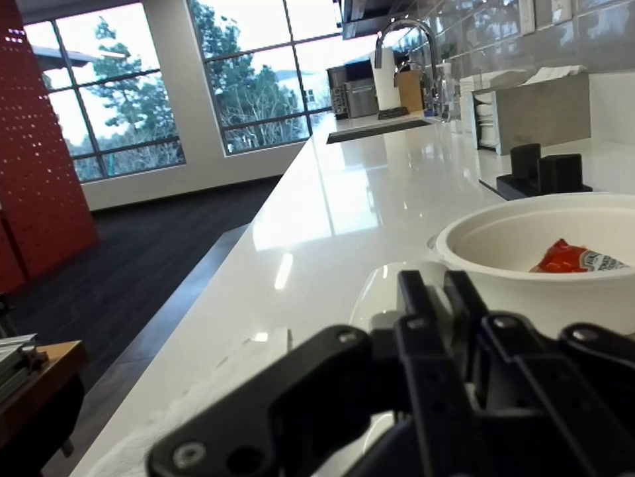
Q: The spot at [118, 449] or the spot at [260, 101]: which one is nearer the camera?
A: The spot at [118, 449].
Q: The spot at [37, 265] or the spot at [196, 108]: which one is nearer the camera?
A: The spot at [37, 265].
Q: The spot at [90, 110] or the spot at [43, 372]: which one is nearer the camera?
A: The spot at [43, 372].
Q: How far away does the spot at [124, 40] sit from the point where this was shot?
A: 15.2 feet.
